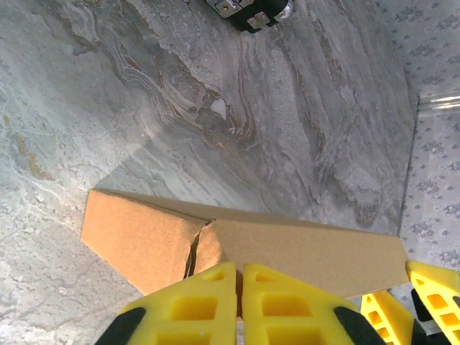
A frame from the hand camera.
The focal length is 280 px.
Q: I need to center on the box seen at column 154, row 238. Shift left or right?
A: To center on the box seen at column 154, row 238, the arm must translate left.
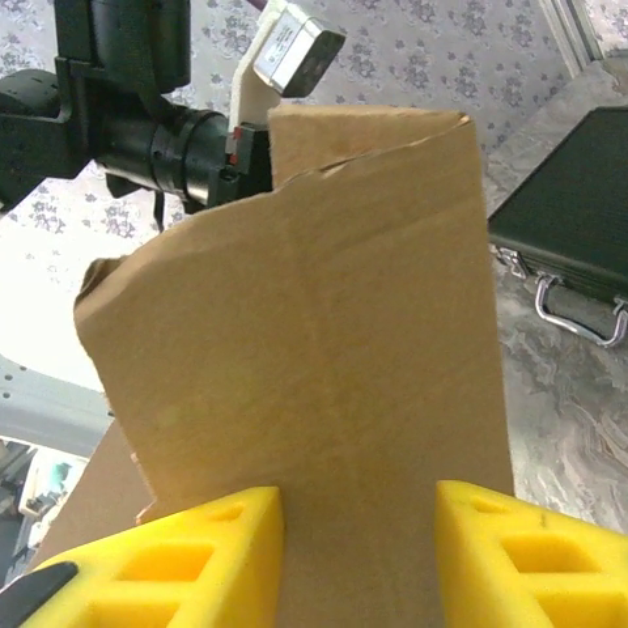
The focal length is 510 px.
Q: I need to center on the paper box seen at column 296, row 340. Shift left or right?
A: To center on the paper box seen at column 296, row 340, the arm must translate left.
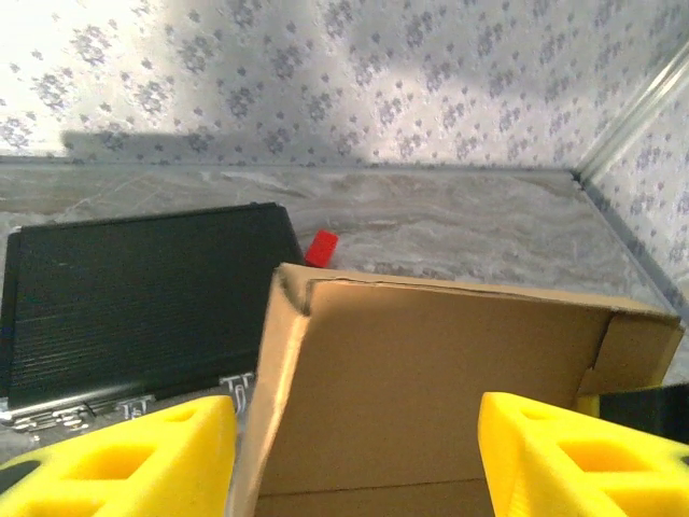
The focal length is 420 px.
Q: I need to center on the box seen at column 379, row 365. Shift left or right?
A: To center on the box seen at column 379, row 365, the arm must translate right.
